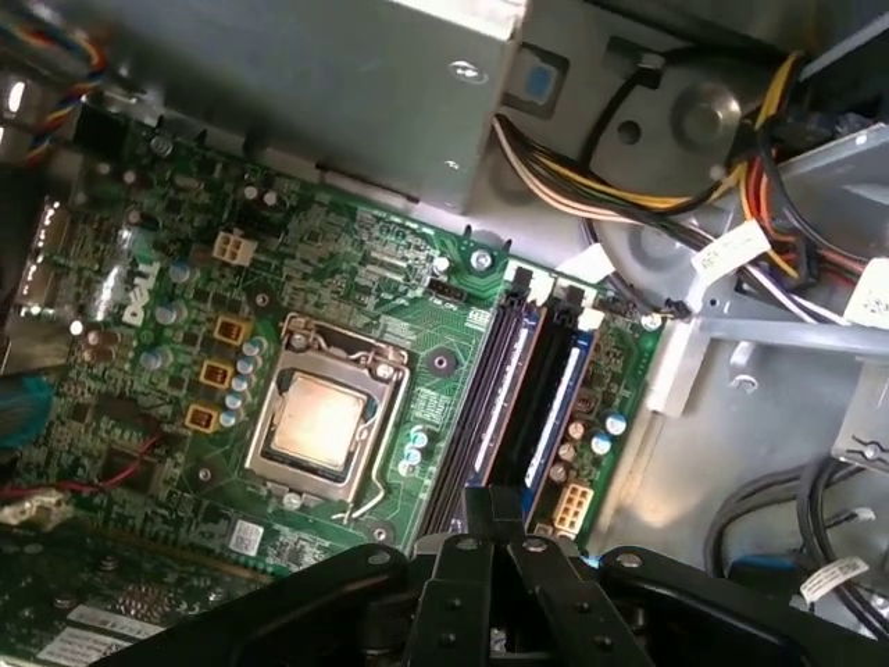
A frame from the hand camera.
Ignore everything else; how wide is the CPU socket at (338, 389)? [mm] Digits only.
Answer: 51
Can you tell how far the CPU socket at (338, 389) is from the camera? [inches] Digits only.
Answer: 8.5
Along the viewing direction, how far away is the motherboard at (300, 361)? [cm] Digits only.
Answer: 21.5
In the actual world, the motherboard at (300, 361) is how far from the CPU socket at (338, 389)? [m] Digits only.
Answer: 0.018
